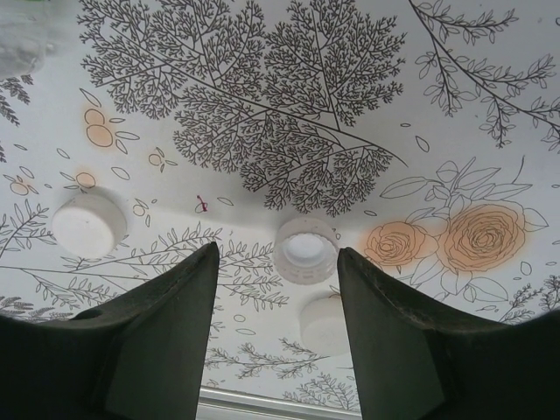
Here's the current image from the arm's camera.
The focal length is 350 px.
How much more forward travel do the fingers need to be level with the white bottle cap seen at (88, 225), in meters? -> 0.012
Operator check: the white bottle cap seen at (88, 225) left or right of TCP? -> left
